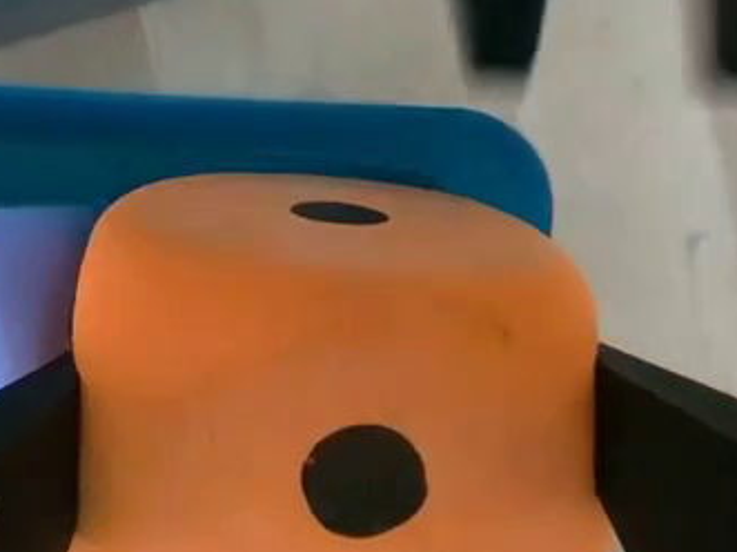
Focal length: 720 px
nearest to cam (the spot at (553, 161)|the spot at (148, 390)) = The spot at (148, 390)
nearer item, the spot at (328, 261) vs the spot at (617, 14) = The spot at (328, 261)
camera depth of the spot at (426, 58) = 20cm
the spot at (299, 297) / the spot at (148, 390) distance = 2cm
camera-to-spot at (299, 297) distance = 9cm
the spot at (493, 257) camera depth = 10cm
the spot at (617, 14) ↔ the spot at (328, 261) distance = 15cm
